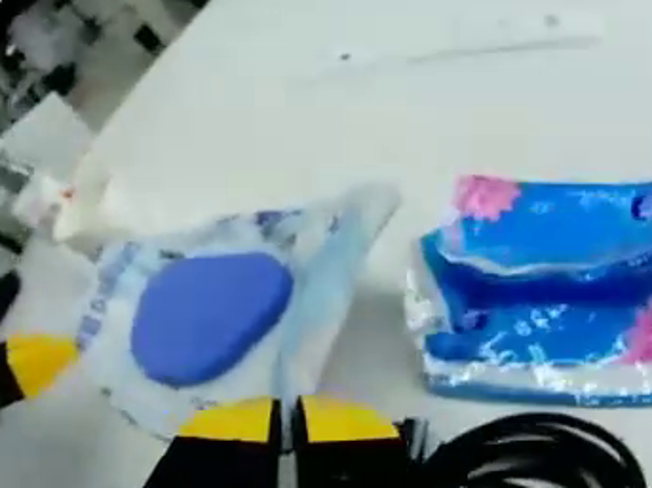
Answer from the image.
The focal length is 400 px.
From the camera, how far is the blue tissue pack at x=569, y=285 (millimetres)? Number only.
143
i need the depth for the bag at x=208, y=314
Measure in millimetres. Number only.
174
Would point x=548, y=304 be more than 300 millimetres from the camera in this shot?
No.
